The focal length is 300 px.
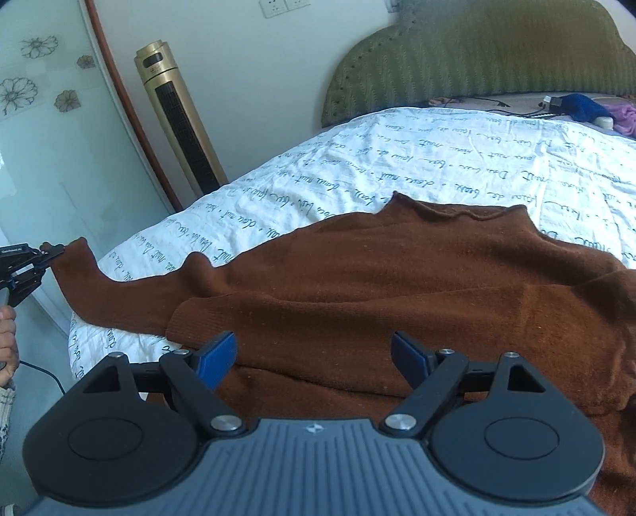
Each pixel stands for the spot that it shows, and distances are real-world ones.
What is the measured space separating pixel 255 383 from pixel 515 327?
19.9 cm

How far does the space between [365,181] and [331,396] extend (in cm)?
33.8

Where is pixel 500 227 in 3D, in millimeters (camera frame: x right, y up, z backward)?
(198, 41, -270)

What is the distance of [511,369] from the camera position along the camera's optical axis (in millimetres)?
76

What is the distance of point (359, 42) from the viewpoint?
0.855 meters

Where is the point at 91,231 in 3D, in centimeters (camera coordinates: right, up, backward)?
(-71.6, 11.1, -75.7)

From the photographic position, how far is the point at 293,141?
3.645ft

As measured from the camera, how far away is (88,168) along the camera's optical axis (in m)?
0.761

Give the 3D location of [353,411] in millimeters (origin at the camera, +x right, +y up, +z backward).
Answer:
(26, -95, -177)

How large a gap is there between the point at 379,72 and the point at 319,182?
2.465 ft

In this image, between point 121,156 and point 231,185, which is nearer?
point 231,185

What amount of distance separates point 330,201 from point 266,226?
3.88 inches

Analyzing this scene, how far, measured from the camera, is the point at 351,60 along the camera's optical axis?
0.883 metres

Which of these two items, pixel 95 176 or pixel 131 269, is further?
pixel 95 176

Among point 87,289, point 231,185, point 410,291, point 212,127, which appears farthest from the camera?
point 212,127

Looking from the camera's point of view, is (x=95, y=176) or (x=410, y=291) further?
(x=95, y=176)

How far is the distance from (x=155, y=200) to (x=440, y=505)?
1.353m

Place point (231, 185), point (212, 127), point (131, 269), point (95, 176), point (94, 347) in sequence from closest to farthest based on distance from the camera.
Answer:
point (94, 347)
point (131, 269)
point (231, 185)
point (95, 176)
point (212, 127)

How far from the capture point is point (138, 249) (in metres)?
0.498

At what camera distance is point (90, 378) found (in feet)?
0.210

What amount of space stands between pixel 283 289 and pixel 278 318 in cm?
4.9

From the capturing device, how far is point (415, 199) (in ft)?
1.204

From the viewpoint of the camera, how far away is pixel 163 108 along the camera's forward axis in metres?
0.796
